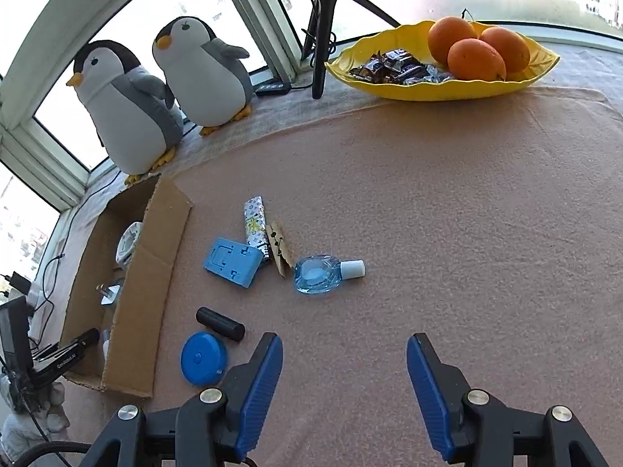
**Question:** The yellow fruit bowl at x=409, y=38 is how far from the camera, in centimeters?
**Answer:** 34.2

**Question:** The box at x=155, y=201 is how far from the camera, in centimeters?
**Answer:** 27.9

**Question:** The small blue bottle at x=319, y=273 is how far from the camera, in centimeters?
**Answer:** 23.0

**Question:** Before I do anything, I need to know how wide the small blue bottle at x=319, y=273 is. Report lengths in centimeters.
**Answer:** 2.8

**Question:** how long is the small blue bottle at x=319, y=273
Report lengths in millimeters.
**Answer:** 56

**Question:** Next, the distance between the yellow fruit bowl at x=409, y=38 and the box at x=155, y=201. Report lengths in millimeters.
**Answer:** 417

